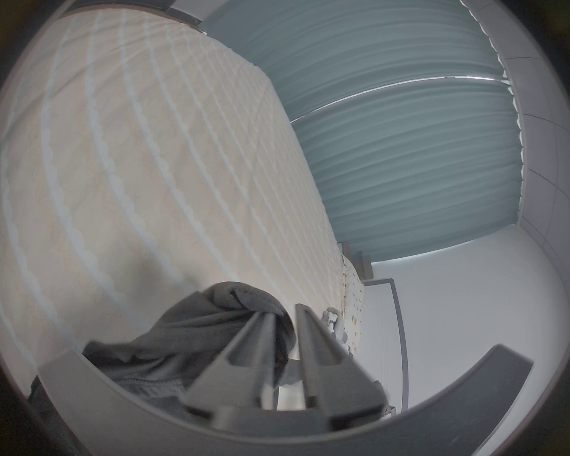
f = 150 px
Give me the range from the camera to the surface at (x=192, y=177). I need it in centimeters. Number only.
23.5

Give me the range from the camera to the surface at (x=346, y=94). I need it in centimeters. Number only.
92.2

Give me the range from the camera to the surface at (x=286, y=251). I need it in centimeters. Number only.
47.6

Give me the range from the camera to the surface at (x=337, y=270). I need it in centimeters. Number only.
104.8

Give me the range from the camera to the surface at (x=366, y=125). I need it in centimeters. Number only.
100.9

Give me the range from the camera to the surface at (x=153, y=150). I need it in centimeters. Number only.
17.4

